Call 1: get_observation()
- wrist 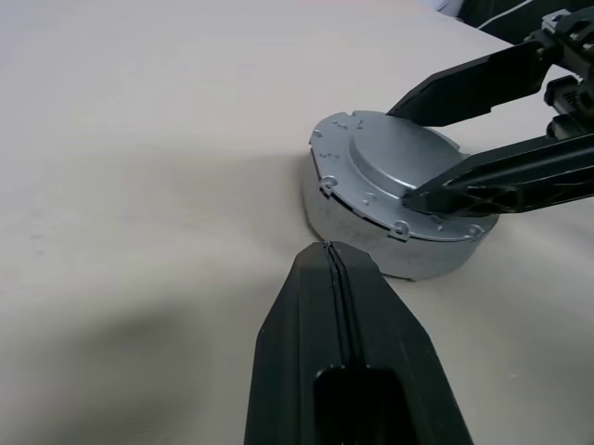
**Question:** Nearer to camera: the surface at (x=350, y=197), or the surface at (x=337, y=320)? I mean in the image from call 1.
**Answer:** the surface at (x=337, y=320)

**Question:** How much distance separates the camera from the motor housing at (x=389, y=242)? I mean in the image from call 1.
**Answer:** about 14.2 cm

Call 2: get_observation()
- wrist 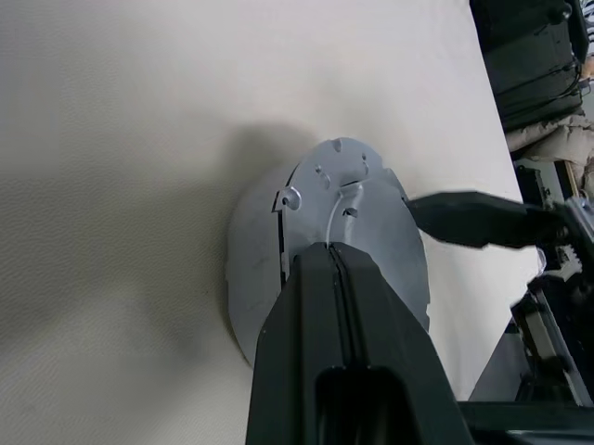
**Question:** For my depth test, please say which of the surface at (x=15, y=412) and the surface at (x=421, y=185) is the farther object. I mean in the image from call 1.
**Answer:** the surface at (x=421, y=185)

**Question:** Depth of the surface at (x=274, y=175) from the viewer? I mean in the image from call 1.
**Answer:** about 19.1 cm

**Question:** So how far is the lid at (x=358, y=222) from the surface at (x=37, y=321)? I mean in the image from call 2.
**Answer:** about 9.2 cm

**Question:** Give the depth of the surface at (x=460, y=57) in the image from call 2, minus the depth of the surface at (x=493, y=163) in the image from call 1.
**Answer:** 26.9 cm

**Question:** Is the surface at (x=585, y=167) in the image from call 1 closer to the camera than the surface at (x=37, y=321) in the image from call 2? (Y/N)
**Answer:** N

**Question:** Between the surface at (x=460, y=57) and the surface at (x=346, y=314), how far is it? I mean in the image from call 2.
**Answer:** about 42.1 cm

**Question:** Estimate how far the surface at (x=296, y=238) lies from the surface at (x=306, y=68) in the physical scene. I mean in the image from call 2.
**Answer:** about 10.9 cm

